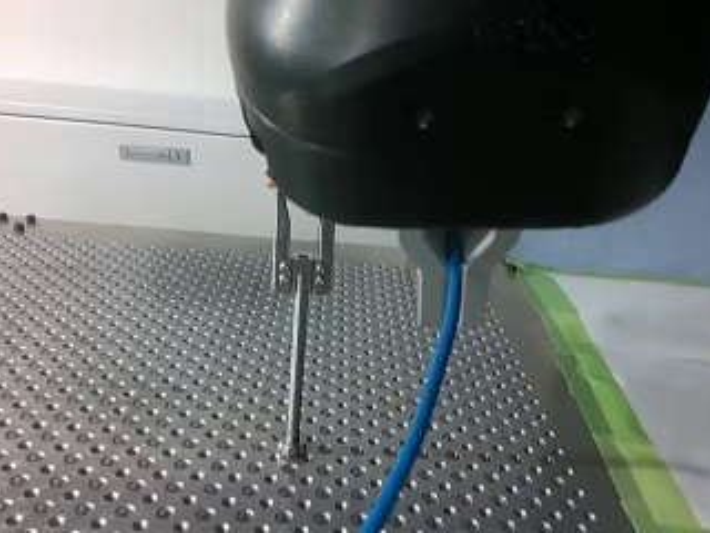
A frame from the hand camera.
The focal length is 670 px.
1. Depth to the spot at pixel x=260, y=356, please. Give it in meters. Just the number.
0.514
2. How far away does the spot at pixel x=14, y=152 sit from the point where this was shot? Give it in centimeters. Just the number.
119.7
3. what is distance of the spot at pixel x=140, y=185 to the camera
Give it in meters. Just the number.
1.214
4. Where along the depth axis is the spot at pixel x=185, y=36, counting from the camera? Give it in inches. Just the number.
53.7
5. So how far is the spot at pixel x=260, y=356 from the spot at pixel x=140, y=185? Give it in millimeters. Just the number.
790
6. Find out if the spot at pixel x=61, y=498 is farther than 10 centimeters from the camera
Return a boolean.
true
